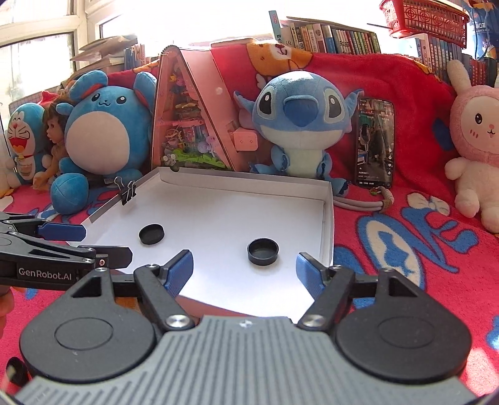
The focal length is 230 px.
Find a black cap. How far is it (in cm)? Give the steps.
Pixel: (262, 250)
Endpoints: (247, 252), (278, 252)
Size in pixels = 278 - 247 = 31 px
Physical size ≈ 3.3 cm
Depth = focal length * physical size / size in pixels = 230 * 3.3 / 31 = 24.5 cm
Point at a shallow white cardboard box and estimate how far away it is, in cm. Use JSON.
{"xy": [210, 212], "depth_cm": 32.5}
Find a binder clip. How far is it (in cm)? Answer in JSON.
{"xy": [127, 193], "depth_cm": 32.7}
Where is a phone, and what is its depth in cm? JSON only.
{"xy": [375, 116], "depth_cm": 35.1}
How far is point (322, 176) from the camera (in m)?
0.336
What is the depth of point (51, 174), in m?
0.446
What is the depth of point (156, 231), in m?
0.281
